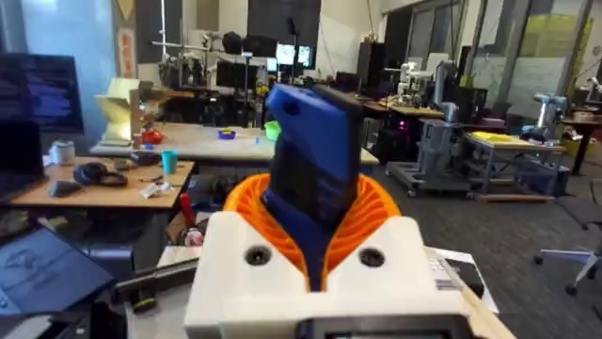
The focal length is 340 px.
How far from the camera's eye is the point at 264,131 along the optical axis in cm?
289.9

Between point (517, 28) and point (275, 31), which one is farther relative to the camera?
point (275, 31)

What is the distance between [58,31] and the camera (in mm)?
2541

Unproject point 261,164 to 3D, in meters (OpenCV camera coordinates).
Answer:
(-0.275, -0.002, 2.196)

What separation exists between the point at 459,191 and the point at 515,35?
2.85m

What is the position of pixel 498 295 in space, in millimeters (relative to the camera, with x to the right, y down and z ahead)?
(1199, 812, 2135)

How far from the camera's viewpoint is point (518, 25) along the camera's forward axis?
5070mm

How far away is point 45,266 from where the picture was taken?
77.8 cm

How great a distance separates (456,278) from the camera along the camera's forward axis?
827 mm

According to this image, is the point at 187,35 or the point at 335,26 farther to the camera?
the point at 335,26

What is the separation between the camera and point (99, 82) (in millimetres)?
2683

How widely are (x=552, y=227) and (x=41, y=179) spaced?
12.811 ft

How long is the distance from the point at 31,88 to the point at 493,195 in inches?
158.78

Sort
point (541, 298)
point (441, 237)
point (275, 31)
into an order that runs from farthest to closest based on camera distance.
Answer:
point (275, 31)
point (441, 237)
point (541, 298)

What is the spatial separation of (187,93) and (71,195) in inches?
114.88

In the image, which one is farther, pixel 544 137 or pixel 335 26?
pixel 335 26

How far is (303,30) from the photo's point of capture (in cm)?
599.1

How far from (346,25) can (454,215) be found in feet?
14.03

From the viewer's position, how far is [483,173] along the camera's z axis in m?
4.01

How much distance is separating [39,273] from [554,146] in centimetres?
478.6

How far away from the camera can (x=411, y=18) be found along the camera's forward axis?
20.130ft

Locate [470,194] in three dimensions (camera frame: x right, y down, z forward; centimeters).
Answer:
(185.9, 33.4, 386.1)

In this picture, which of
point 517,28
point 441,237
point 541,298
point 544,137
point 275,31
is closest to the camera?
point 541,298
